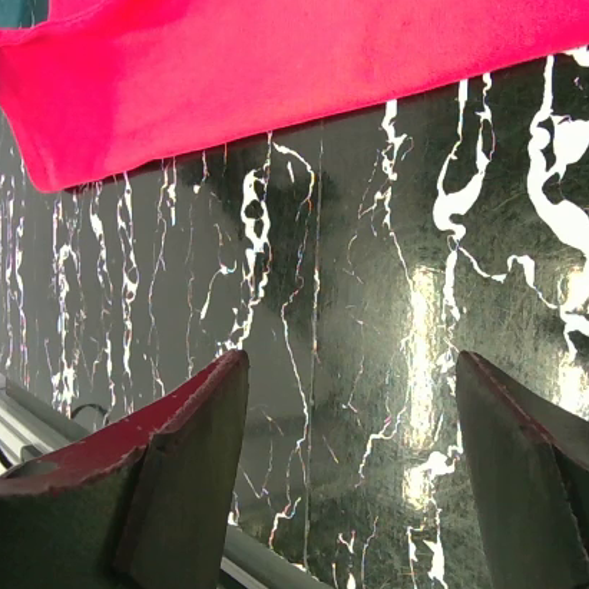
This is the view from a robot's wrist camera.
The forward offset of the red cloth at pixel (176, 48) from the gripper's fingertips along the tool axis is 256 millimeters.
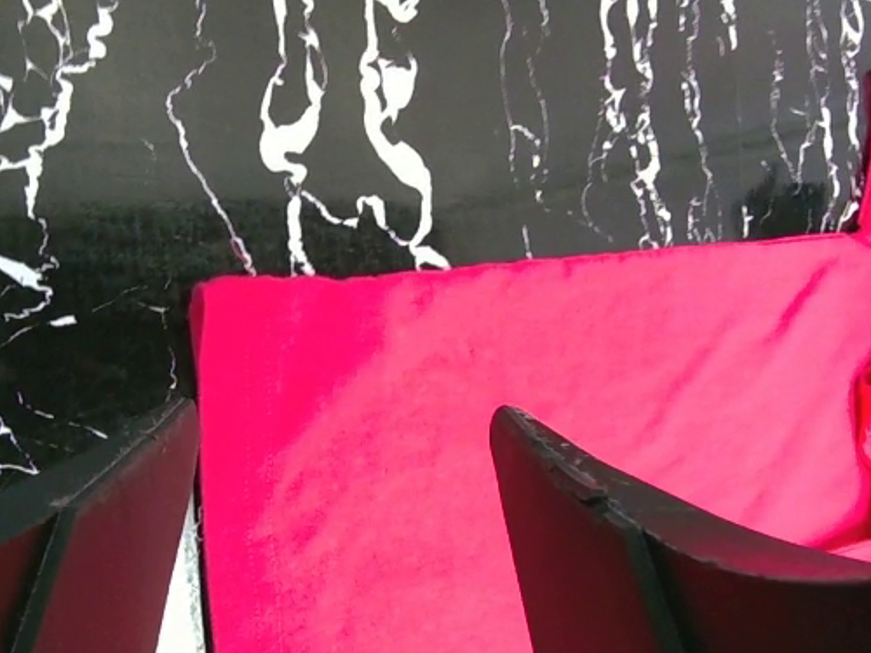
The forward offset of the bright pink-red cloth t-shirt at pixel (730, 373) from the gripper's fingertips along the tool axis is 126 millimeters.
